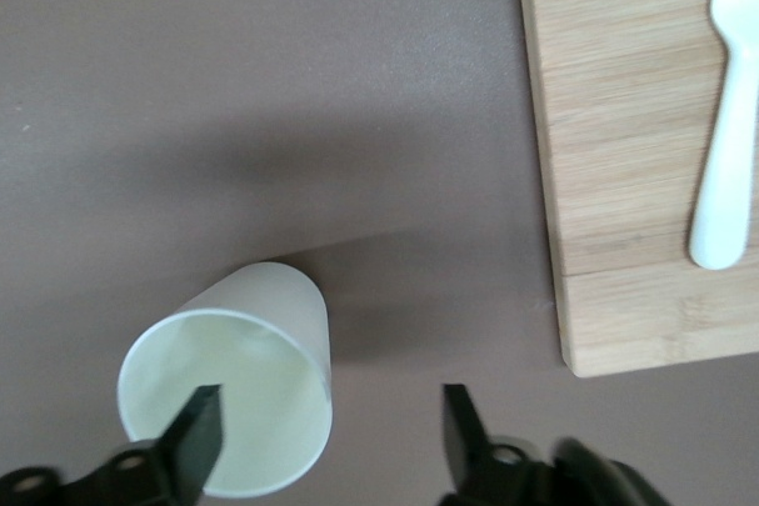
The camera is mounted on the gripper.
- What lateral direction should the gripper take to approach the wooden cutting board @ x=627, y=54?
- Right
- In the wrist camera image, does the wooden cutting board @ x=627, y=54 need to be moved right or left to be at the cup?
- Left
- Moving the cup toward the wooden cutting board @ x=627, y=54: up or down, as seen in the picture?
- Up
- Would the fingertips end up beyond the wooden cutting board @ x=627, y=54 if the gripper moved forward exactly 0.021 m?
- No
- Would advancing the gripper 0.04 m along its pointing direction carry the fingertips beyond the point level with the cup?
- No
